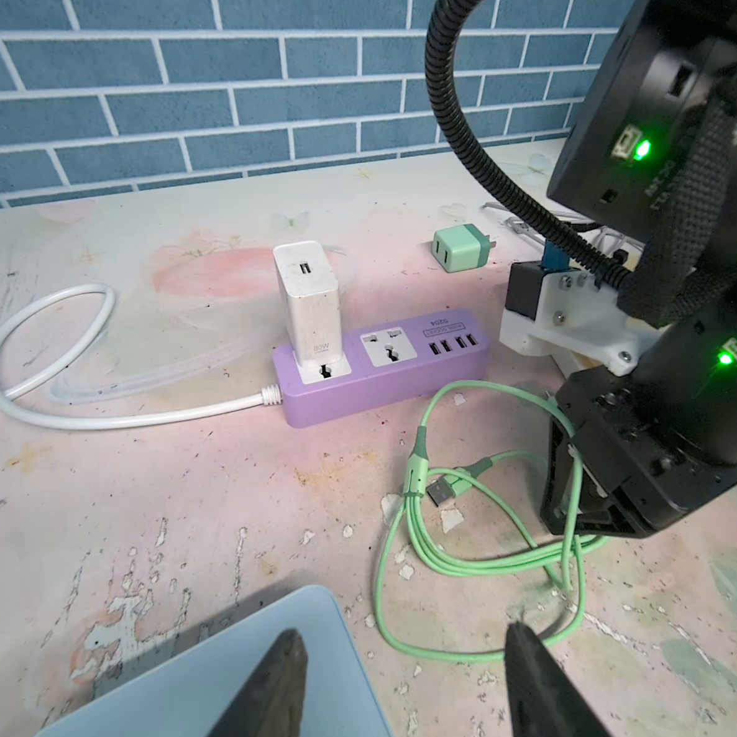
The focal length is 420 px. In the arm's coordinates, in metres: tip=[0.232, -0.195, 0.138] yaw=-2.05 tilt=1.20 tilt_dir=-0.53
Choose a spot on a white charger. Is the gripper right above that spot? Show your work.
White charger: at (307, 281)
Where the gripper would land: (376, 704)
Gap right in the image: about -0.053 m
Gap up in the image: about 0.191 m
Image right, in the arm's axes = (cos(yaw), sin(yaw)) = (cos(-2.05), sin(-2.05)) = (-0.461, -0.887)
Image up, in the arm's axes = (-sin(yaw), cos(yaw)) = (0.887, -0.461)
Move = gap right * image right + gap up * image up = -0.053 * (-0.461, -0.887) + 0.191 * (0.887, -0.461) = (0.194, -0.041) m
New position = tip + move = (0.232, -0.195) + (0.194, -0.041) = (0.426, -0.236) m
Distance to move = sqrt(0.194^2 + (-0.041)^2) = 0.198 m
Lined up (within 0.02 m)? 0.198 >= 0.02, so no
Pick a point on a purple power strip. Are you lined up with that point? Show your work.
Purple power strip: at (448, 340)
Where the gripper would land: (376, 704)
Gap right in the image: about 0.044 m
Gap up in the image: about 0.208 m
Image right, in the arm's axes = (cos(yaw), sin(yaw)) = (cos(-2.05), sin(-2.05)) = (-0.461, -0.887)
Image up, in the arm's axes = (-sin(yaw), cos(yaw)) = (0.887, -0.461)
Move = gap right * image right + gap up * image up = 0.044 * (-0.461, -0.887) + 0.208 * (0.887, -0.461) = (0.164, -0.135) m
New position = tip + move = (0.232, -0.195) + (0.164, -0.135) = (0.396, -0.330) m
Distance to move = sqrt(0.164^2 + (-0.135)^2) = 0.212 m
Lined up (within 0.02 m)? 0.212 >= 0.02, so no
